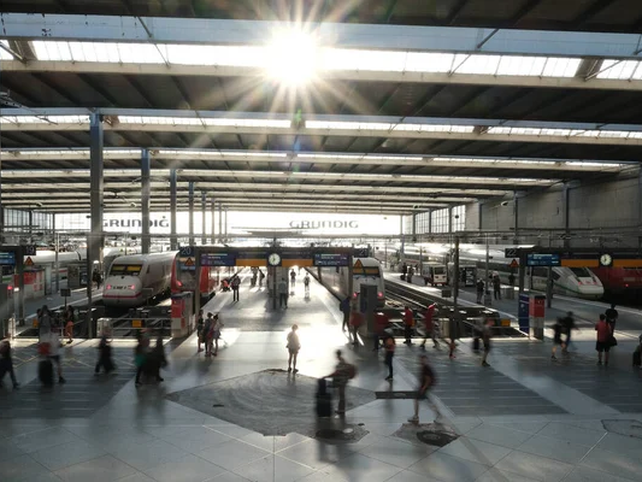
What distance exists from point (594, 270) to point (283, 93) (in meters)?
24.7

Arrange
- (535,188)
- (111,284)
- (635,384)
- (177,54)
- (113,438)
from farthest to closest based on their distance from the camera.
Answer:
(535,188), (111,284), (177,54), (635,384), (113,438)

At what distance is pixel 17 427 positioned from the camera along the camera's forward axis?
8.43 m

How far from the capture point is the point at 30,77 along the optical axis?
22.2m

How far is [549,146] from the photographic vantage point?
103ft

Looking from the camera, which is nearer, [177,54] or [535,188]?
[177,54]

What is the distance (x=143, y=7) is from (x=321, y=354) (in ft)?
40.0

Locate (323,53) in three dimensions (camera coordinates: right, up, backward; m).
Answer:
(0.10, 7.96, -19.91)

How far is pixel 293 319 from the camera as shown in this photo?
20784 millimetres

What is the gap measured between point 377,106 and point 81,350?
57.4 feet

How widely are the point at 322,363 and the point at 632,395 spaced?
7.43m

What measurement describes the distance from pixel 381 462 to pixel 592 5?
15.0m

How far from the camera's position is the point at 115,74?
2038cm

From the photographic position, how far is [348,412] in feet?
30.7

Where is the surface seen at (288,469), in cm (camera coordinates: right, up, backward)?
(-48, -339, -695)

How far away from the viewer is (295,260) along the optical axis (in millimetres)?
18490

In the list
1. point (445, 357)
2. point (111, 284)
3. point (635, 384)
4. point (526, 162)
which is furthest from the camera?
point (526, 162)

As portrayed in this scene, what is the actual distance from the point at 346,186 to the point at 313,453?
152 ft

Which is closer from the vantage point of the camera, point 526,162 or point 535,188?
point 526,162

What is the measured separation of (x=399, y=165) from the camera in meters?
39.3

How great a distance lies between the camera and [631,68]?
813 inches

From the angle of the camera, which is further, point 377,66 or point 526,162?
point 526,162

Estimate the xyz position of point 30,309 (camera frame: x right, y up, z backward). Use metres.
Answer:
(-15.22, -3.57, -24.37)
